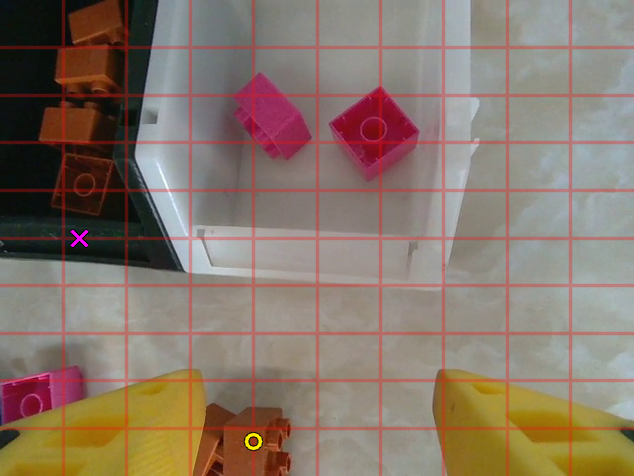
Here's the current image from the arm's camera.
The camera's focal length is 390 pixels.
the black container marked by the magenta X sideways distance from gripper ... left: 5 inches
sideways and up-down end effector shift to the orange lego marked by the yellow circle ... left: 1 inch / down: 3 inches
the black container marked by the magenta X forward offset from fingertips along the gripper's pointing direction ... 4 inches
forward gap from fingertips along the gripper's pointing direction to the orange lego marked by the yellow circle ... 2 inches
